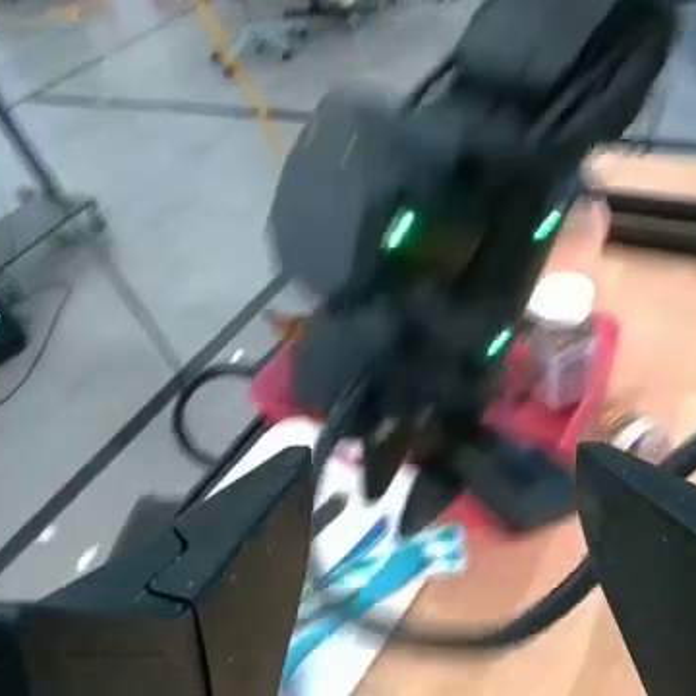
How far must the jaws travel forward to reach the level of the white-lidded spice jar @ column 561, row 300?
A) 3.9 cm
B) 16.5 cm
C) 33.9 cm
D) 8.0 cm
C
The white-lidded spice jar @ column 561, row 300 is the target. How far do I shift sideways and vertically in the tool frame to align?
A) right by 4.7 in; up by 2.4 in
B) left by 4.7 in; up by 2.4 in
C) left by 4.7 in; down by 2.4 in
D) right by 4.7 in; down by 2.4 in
D
